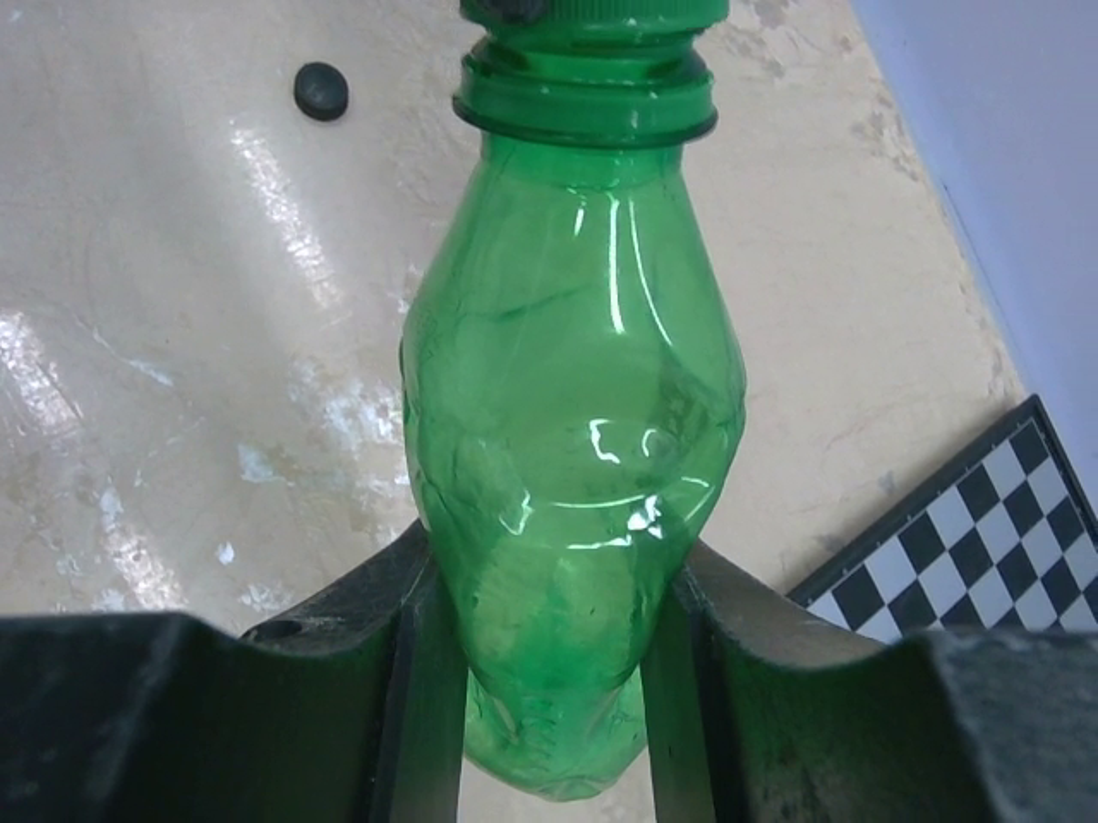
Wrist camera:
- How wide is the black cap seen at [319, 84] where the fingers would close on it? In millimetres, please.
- Around 30 mm, I'd say.
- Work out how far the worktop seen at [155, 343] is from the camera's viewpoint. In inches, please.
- Approximately 13.7 in.
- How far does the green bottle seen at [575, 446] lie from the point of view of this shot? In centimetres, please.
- Depth: 8.6 cm.
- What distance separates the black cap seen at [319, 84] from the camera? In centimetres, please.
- 37.8 cm.
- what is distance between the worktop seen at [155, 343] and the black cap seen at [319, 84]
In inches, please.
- 6.7 in or so.
